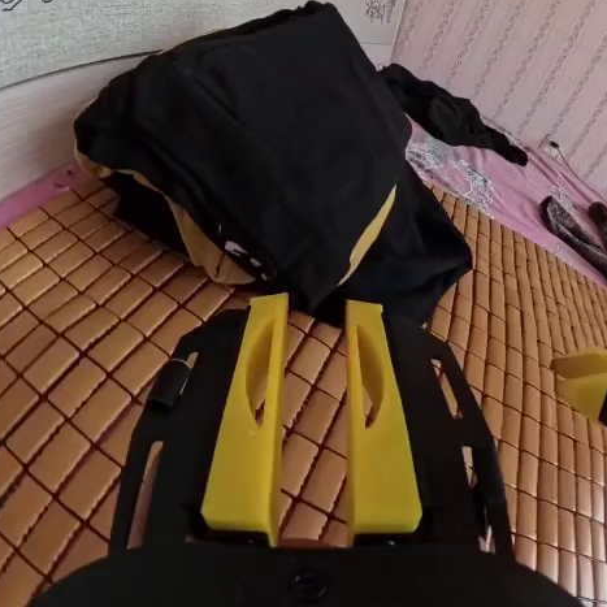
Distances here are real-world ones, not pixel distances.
Between pixel x=521, y=582 and pixel x=278, y=567, the distance is 4.0 centimetres.
Seen from the camera, pixel x=420, y=212 lies further off than pixel x=204, y=438 by about 35.3 centimetres.
Pixel x=521, y=582 sits 4.2 centimetres from the camera.
